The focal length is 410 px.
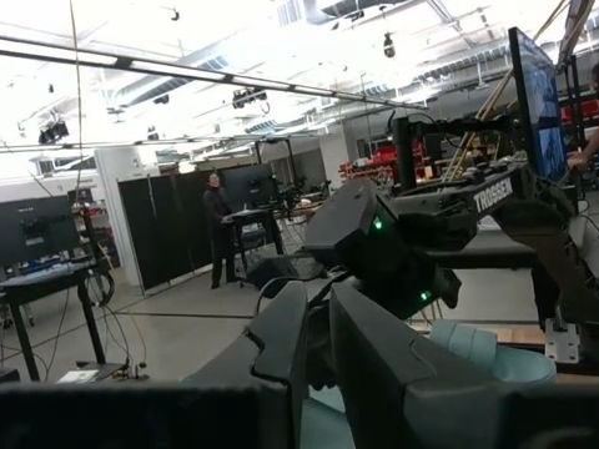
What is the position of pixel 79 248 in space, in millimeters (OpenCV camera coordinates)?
(-1674, 185, 2978)

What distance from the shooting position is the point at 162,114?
16.998 feet

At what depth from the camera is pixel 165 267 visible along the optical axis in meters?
5.488

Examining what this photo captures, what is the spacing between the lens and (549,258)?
59.7cm

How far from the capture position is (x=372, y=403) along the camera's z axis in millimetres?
75

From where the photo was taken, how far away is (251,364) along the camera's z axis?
63 millimetres

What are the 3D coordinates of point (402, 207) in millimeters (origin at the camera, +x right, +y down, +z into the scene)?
(93, -15, 372)

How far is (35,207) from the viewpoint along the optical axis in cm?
275.5

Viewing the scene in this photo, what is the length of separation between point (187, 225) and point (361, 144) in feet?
8.499

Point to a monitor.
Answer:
(543, 110)

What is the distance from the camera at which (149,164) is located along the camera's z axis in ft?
17.568

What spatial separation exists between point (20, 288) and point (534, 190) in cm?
308.0

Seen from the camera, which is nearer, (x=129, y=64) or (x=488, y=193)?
(x=488, y=193)

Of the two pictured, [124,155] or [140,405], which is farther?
[124,155]

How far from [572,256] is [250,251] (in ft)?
15.052

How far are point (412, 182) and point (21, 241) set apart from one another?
268.5cm

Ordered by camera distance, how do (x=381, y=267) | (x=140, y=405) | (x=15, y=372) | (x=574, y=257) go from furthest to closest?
(x=15, y=372)
(x=574, y=257)
(x=381, y=267)
(x=140, y=405)

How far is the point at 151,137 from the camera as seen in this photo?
5.194m
